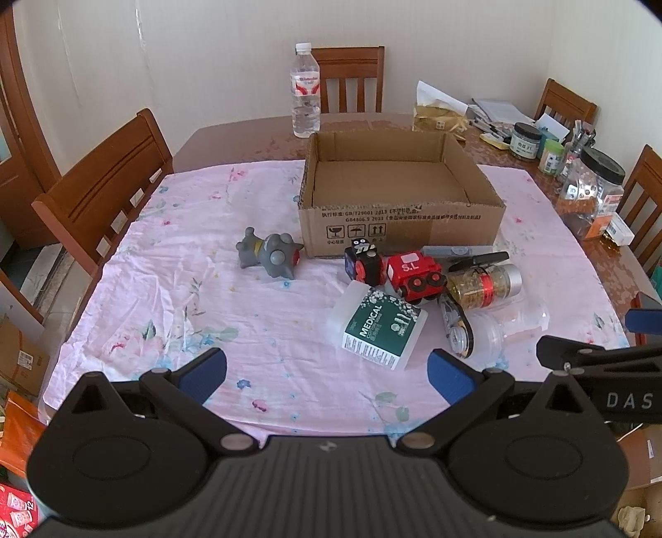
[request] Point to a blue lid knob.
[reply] I can't spot any blue lid knob.
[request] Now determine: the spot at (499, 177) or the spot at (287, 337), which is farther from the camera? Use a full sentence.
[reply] Comparing how far the spot at (499, 177) and the spot at (287, 337) are from the camera, the farther is the spot at (499, 177).
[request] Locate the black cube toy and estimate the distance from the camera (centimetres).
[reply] (364, 261), 31.2 cm
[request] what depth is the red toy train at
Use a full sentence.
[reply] The z-distance from the camera to the red toy train is 29.6 cm.
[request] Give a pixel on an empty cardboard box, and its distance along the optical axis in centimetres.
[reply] (404, 230), 34.6 cm
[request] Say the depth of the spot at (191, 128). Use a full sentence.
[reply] The distance between the lens and the spot at (191, 128) is 131.5 cm.
